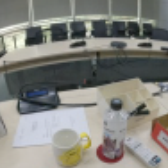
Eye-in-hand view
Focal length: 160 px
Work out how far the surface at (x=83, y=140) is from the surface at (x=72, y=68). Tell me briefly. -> Around 1.74 m, point to point.
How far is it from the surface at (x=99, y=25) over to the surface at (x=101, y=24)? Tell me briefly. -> Looks like 0.09 m.
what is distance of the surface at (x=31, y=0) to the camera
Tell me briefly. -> Depth: 4.24 m.
